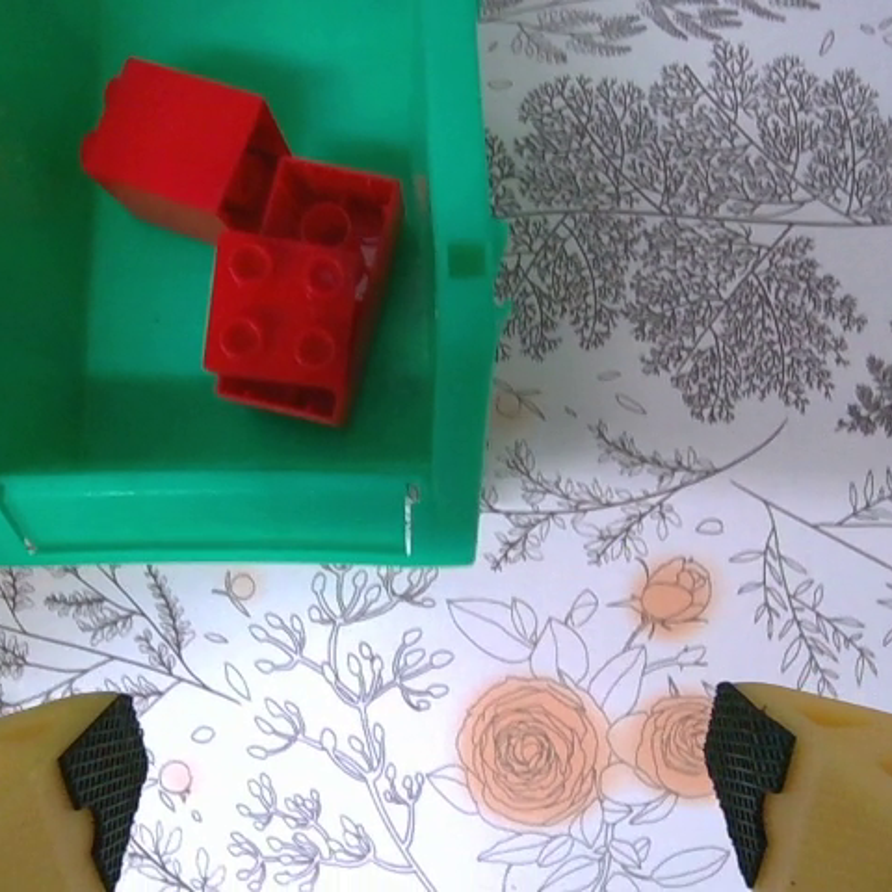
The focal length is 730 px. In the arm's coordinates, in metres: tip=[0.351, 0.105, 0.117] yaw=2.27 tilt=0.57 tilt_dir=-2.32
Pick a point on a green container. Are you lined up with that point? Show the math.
Green container: pixel (448, 281)
Where the gripper would land: (451, 627)
Gap right in the image ≈ 0.003 m
Gap up in the image ≈ 0.068 m
Image right, in the arm's axes = (cos(yaw), sin(yaw)) = (cos(2.27), sin(2.27)) = (-0.644, 0.765)
Image up, in the arm's axes = (-sin(yaw), cos(yaw)) = (-0.765, -0.644)
Move = gap right × image right + gap up × image up = 0.003 × (-0.644, 0.765) + 0.068 × (-0.765, -0.644) = (-0.054, -0.041) m
Target = tip + move = (0.351, 0.105) + (-0.054, -0.041) = (0.297, 0.064) m
Distance to move = √((-0.054)² + (-0.041)²) = 0.068 m
Lined up (within 0.02 m)? 0.068 ≥ 0.02, so no
